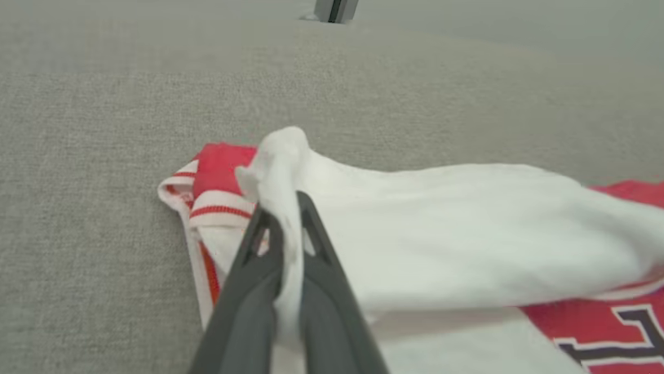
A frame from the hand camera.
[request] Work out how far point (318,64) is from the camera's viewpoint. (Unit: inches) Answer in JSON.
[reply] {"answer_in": 10.9}
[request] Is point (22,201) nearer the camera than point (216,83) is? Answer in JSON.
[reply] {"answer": true}
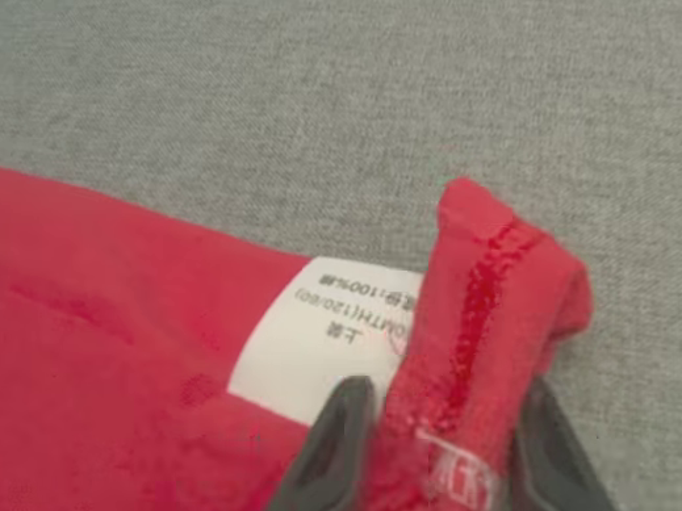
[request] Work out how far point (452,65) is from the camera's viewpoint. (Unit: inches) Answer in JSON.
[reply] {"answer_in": 6.4}
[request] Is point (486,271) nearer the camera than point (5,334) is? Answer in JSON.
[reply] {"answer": true}
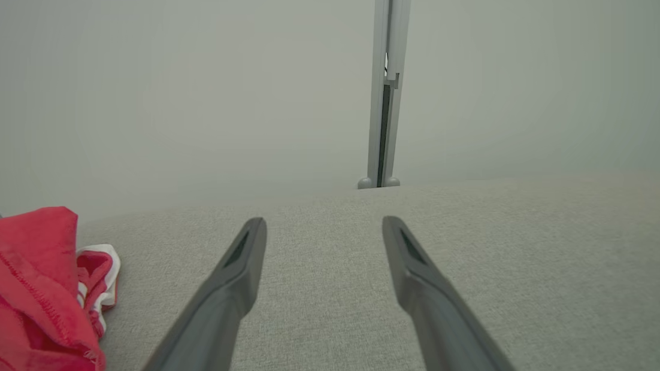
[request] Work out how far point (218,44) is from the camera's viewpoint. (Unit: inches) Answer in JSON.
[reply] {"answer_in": 24.7}
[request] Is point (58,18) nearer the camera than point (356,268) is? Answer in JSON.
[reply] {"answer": false}
